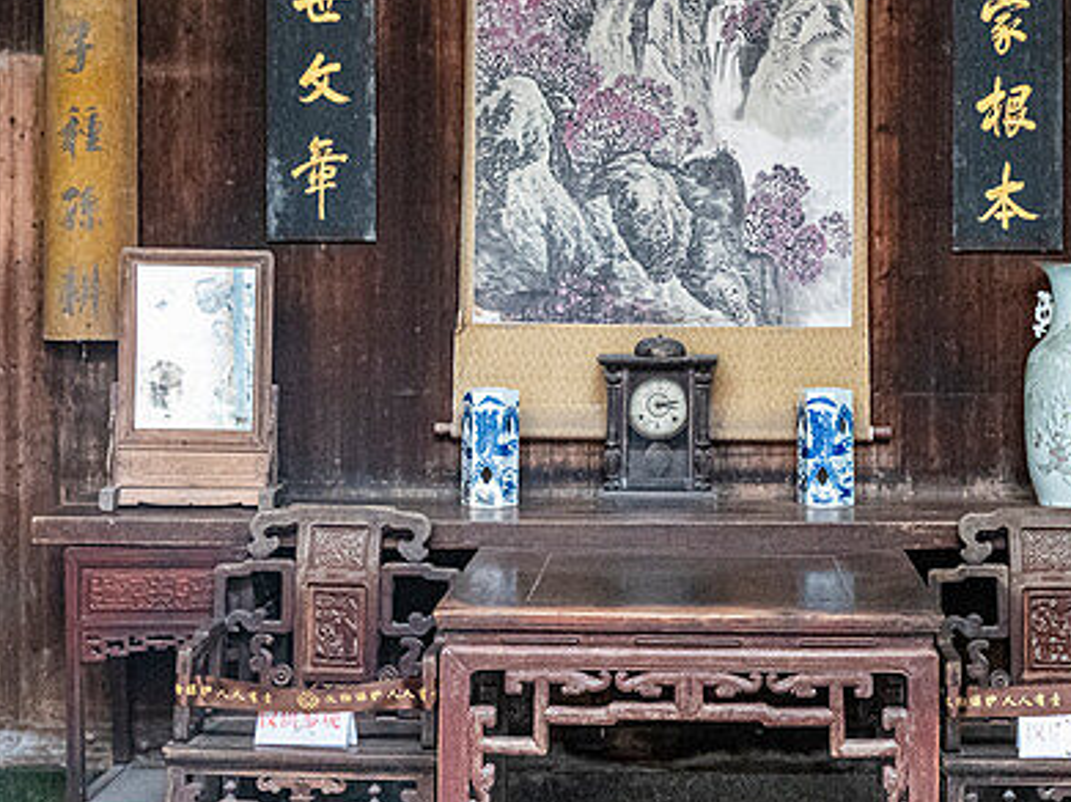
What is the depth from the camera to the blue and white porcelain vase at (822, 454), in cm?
475.0
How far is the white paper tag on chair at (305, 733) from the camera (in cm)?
398.0
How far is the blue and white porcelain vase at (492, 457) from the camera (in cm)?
473.4
